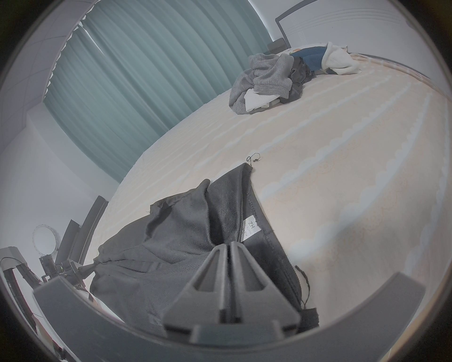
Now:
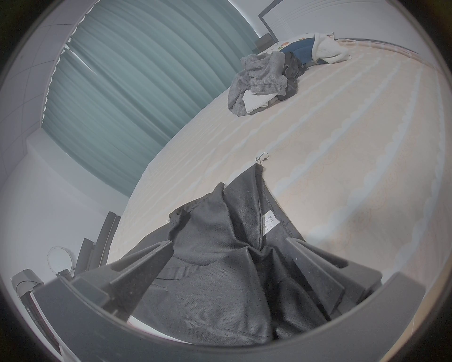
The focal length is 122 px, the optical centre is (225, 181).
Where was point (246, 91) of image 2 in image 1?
[248, 89]
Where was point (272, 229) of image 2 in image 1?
[252, 236]
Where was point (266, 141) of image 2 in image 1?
[261, 142]
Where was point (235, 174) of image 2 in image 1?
[223, 172]
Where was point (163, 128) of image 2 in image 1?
[163, 118]
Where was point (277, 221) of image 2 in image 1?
[258, 228]
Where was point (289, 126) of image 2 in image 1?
[286, 130]
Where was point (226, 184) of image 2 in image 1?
[211, 182]
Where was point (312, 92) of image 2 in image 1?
[316, 99]
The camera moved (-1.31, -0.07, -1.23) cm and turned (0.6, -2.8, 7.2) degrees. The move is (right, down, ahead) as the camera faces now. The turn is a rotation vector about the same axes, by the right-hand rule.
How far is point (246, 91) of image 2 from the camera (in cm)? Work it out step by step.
Same point in image 1: (248, 89)
Lens distortion: too large to triangulate
Estimated depth ≈ 32.6 cm
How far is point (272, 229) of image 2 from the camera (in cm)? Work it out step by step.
Same point in image 1: (252, 236)
Lens distortion: small
Without the rotation = (252, 236) rotated by (-0.6, 2.8, -7.2) degrees = (265, 234)
Disparity in x = 265 - 272 = -7 px, too small to triangulate
Estimated depth ≈ 12.4 cm
